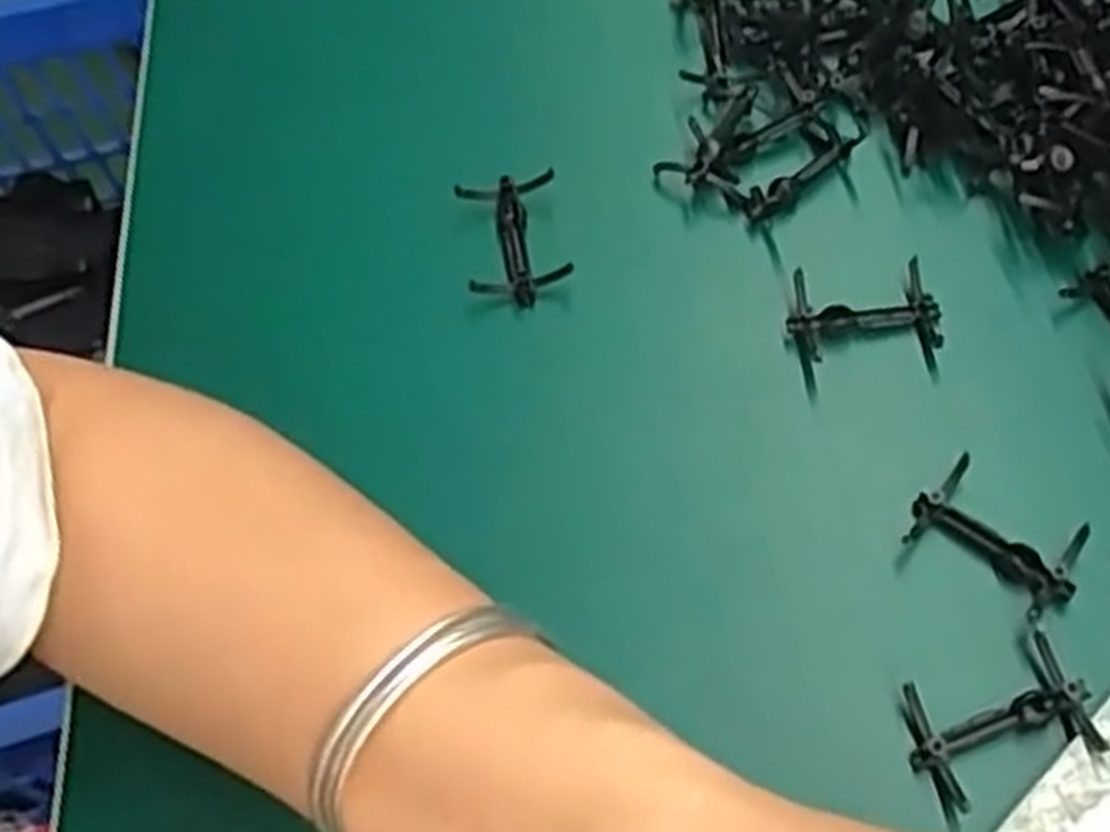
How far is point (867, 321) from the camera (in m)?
0.39
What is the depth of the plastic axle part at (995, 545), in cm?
35.2
